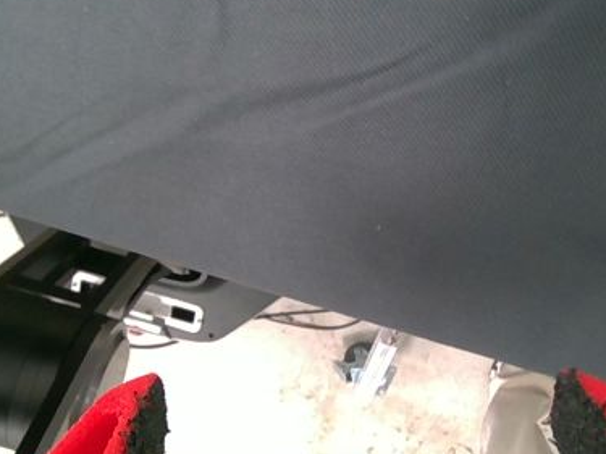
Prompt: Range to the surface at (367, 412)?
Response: 1700 mm

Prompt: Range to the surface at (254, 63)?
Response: 169 mm

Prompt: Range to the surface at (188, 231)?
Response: 203 mm

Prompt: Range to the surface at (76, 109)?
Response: 183 mm

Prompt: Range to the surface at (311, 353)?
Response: 1601 mm

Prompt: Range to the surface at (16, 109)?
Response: 186 mm

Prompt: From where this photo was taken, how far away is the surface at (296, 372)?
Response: 1655 mm

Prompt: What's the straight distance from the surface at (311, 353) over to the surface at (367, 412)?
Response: 263 mm

